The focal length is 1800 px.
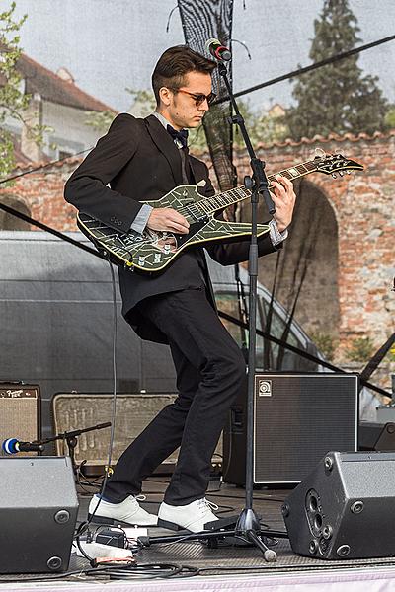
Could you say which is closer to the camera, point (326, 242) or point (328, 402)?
point (328, 402)

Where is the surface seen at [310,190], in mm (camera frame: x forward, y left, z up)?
(10588, -665, 619)

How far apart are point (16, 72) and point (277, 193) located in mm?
4307

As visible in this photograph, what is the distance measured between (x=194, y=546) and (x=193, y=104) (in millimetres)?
1535

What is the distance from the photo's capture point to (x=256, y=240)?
564cm

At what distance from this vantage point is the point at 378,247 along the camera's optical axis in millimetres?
10512

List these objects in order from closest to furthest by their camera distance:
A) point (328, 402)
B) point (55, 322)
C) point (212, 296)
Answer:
1. point (212, 296)
2. point (328, 402)
3. point (55, 322)

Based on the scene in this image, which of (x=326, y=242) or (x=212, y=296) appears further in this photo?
(x=326, y=242)

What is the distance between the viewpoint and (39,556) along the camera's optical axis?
4.69m

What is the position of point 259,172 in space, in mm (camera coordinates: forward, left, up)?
(5652, -194, 389)

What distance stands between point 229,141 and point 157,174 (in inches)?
166

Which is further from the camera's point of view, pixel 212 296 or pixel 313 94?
pixel 313 94

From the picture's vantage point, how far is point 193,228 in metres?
6.00

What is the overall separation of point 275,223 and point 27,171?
419 cm

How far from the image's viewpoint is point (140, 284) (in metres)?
5.91

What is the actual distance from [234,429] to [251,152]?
3.65 meters

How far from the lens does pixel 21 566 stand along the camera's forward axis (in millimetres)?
4686

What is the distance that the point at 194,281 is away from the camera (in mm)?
5918

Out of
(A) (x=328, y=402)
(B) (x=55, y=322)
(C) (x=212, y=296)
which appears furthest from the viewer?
(B) (x=55, y=322)

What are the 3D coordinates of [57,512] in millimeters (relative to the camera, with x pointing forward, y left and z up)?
(4667, 362, -562)

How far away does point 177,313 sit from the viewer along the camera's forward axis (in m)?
5.84

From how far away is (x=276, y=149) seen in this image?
1064 centimetres

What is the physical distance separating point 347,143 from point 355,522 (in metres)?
5.90
